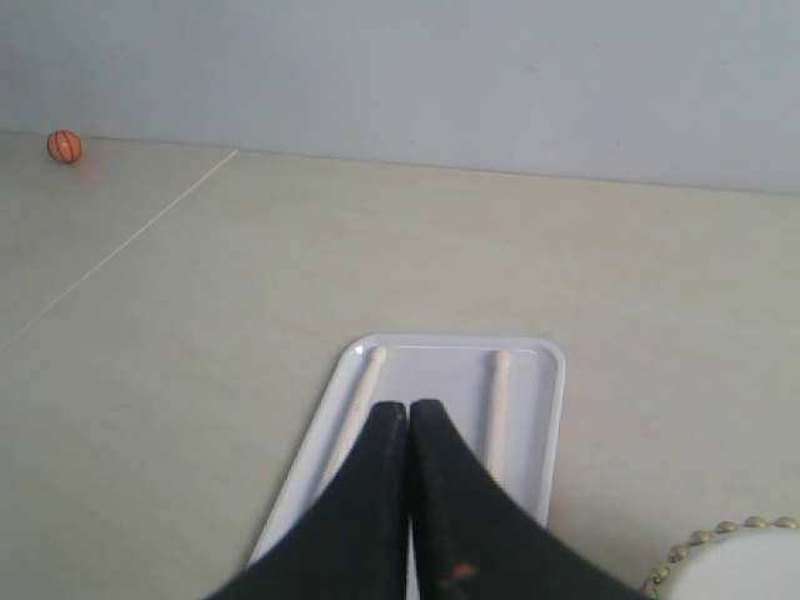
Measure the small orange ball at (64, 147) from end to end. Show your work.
Real size ~ 5.8 cm
Endpoints: (64, 130), (64, 163)
Size in pixels = 163 - 130 = 33 px
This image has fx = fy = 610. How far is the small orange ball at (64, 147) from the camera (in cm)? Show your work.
Depth = focal length * real size / size in pixels = 610 * 5.8 / 33 = 107.2 cm
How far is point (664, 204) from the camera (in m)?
0.59
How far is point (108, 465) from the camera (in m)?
0.54
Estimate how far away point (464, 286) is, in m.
0.58
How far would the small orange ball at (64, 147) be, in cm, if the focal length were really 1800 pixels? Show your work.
Depth = focal length * real size / size in pixels = 1800 * 5.8 / 33 = 316.4 cm
